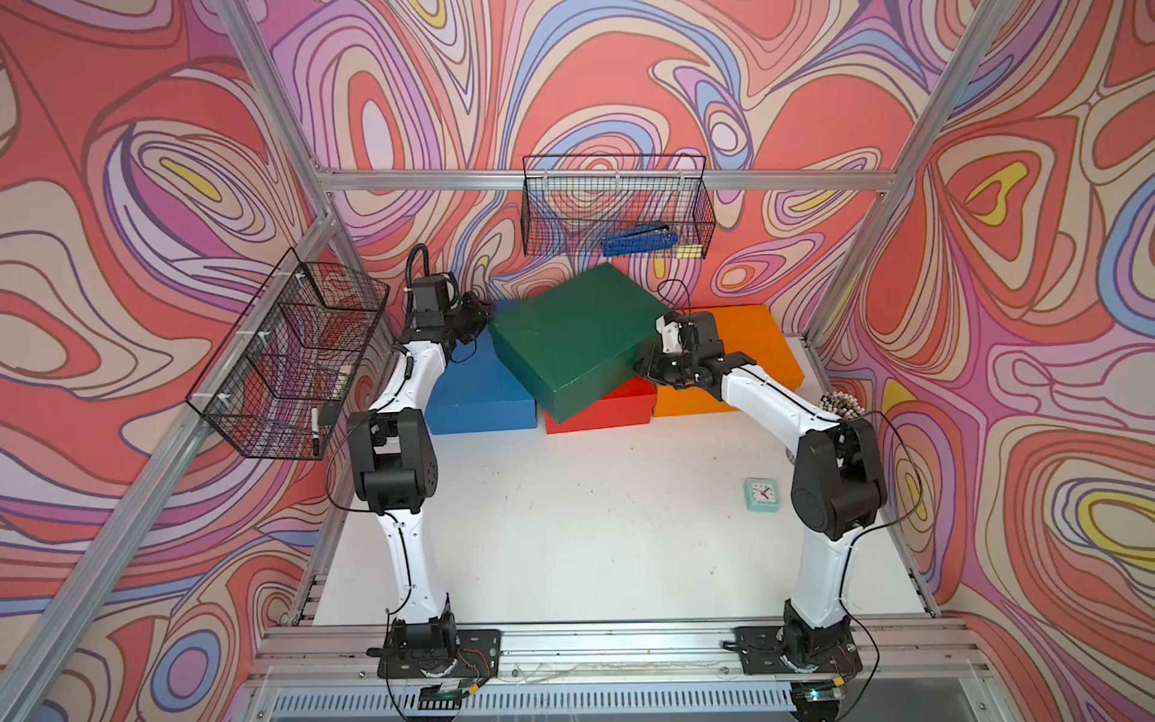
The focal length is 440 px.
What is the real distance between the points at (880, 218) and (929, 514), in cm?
62.7
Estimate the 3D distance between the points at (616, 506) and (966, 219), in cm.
82.0
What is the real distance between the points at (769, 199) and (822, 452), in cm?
68.4
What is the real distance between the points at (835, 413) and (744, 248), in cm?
44.7
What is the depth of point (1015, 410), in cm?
67.8
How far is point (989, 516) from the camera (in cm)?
72.3
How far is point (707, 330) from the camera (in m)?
0.75
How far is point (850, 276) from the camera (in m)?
1.08
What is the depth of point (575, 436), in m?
1.05
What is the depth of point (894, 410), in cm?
94.6
